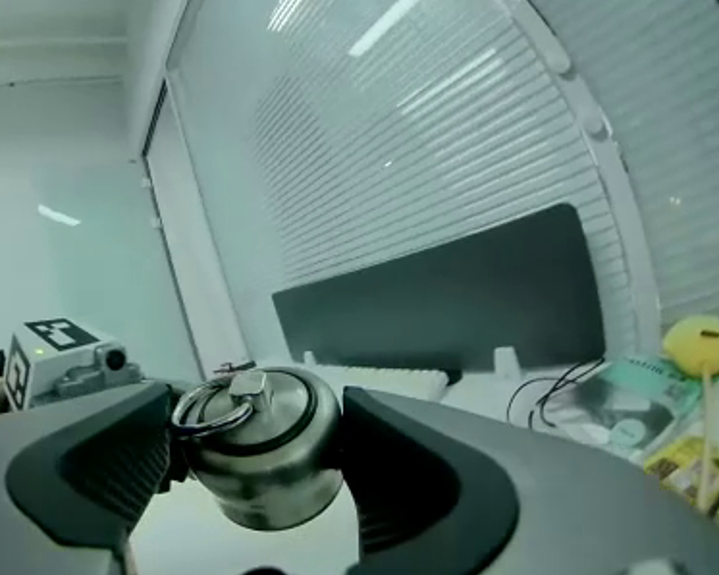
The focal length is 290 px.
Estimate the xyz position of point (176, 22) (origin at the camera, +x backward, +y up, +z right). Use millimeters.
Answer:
(-861, 1299, -786)

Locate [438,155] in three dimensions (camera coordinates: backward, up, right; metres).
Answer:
(-0.527, 0.238, 0.157)

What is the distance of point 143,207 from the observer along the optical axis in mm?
1721

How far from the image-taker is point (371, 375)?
64.6 centimetres

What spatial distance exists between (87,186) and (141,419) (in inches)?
95.01

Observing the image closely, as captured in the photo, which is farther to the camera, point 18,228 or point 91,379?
point 18,228

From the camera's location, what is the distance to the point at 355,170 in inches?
25.43

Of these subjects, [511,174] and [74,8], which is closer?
[511,174]

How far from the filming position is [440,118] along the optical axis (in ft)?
1.637

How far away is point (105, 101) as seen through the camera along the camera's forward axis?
148.1cm

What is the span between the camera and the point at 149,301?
1.701m

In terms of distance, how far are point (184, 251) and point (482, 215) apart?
178.2 cm

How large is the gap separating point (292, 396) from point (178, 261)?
82.73 inches

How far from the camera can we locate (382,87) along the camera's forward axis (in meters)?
0.537

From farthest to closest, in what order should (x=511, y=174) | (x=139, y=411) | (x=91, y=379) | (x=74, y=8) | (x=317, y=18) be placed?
(x=74, y=8)
(x=317, y=18)
(x=511, y=174)
(x=91, y=379)
(x=139, y=411)

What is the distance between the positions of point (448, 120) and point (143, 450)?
0.598 metres

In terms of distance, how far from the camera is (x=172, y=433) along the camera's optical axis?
3.54 inches

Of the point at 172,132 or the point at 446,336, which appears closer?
the point at 446,336

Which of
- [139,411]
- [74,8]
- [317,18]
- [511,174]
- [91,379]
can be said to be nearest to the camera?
[139,411]

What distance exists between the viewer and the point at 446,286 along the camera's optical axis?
54.9 cm

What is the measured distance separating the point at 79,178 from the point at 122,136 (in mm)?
538

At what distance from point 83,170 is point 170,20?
1325mm

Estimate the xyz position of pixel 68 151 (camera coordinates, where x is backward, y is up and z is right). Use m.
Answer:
(-1.279, 1.003, -2.107)
